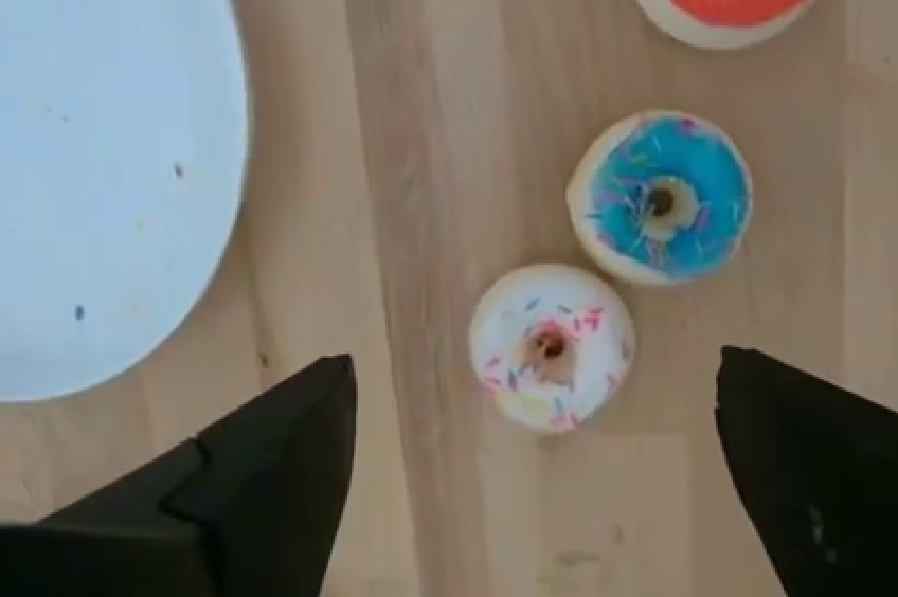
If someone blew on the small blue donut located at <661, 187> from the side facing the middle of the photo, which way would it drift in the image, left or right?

right

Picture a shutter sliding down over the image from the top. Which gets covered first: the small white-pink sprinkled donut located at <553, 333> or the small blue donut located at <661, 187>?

the small blue donut

